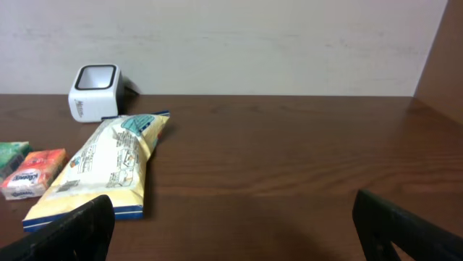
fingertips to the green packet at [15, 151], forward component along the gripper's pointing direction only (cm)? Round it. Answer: About 23 cm.
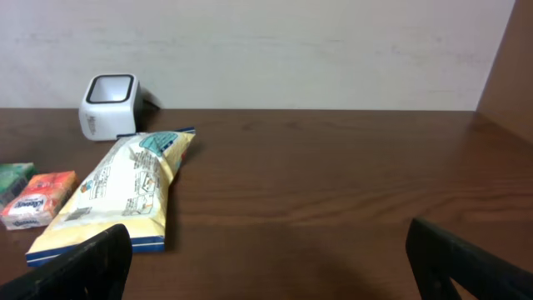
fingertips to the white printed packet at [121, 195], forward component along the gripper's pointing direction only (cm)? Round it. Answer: About 18 cm.
